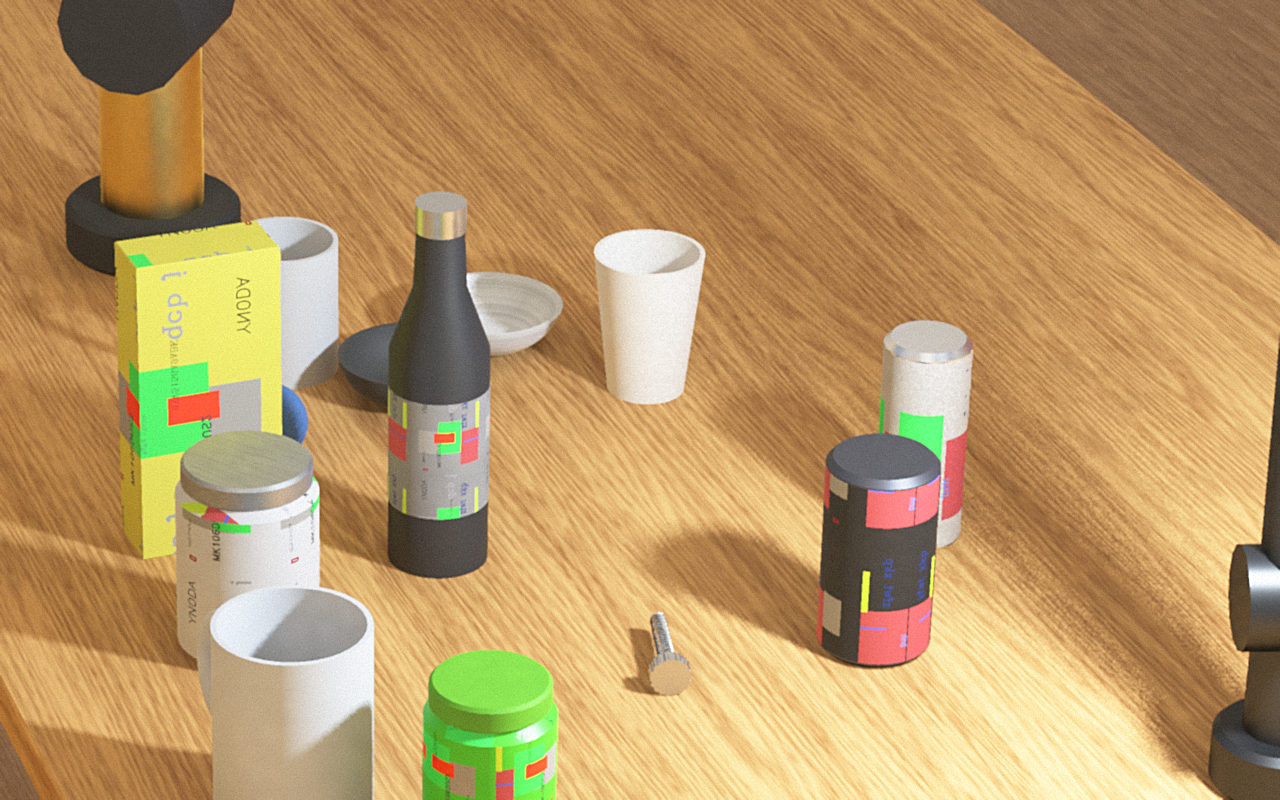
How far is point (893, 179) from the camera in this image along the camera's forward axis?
3.17 metres

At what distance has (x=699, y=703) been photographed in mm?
2499

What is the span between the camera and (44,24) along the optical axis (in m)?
3.38

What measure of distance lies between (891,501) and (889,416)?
153mm

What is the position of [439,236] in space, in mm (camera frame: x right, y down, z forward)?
(-115, -94, 2537)

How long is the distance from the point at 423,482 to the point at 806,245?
0.55 m

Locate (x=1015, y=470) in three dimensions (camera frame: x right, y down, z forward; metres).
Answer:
(0.235, 0.044, 2.767)

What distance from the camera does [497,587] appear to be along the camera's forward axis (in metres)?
2.61

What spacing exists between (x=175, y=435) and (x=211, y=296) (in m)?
0.09

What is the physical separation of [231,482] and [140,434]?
0.14 metres

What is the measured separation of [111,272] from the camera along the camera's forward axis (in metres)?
2.98

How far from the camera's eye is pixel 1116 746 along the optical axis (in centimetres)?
247.0

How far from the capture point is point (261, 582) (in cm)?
248.4

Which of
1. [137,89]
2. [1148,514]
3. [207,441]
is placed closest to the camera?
[207,441]

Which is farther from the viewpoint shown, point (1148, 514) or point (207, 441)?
point (1148, 514)

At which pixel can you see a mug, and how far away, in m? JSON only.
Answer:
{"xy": [289, 695], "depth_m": 2.307}

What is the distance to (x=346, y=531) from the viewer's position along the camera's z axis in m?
2.67

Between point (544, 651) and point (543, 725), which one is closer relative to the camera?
point (543, 725)

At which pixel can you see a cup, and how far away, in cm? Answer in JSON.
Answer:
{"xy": [647, 311], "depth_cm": 279.7}
